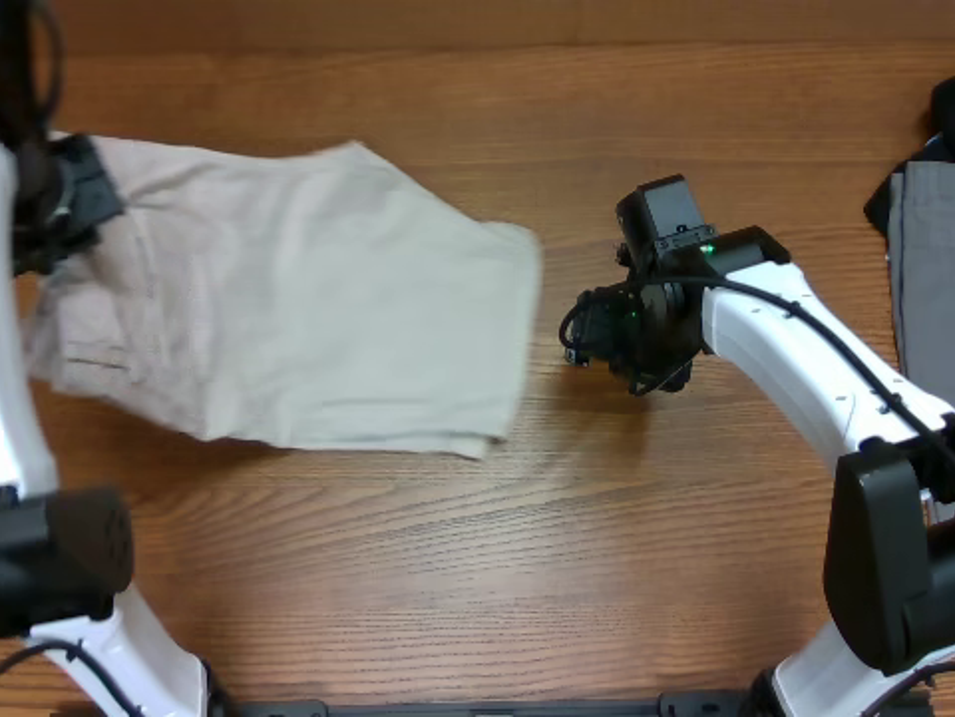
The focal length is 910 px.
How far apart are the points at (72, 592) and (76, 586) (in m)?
0.017
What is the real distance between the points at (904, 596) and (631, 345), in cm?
34.8
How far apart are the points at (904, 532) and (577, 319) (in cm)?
39.7
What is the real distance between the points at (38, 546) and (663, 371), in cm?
53.7
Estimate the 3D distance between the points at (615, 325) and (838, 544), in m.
0.336
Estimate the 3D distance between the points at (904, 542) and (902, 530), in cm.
0.6
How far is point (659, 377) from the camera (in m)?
0.799
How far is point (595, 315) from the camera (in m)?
0.794
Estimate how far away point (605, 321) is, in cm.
79.5
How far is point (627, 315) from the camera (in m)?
0.770
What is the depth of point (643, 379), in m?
0.807
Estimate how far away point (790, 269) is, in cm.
59.9
